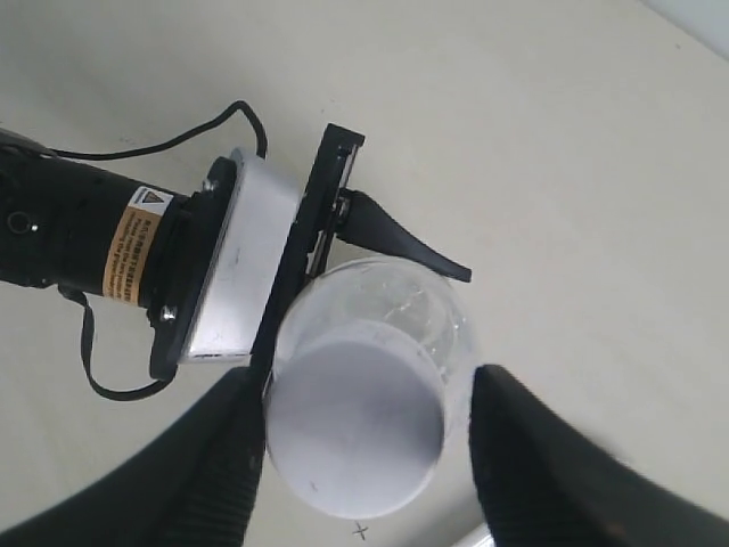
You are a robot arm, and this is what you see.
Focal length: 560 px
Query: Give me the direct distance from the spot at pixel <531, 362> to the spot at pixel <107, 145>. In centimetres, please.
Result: 33.7 centimetres
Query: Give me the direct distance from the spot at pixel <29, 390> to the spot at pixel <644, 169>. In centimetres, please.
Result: 42.1 centimetres
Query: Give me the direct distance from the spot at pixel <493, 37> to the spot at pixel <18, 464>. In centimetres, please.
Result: 42.6 centimetres
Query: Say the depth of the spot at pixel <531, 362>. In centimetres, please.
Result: 33.1 centimetres
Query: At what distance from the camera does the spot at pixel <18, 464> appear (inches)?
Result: 13.9 inches
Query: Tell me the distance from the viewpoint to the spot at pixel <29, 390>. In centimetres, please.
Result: 36.8 centimetres
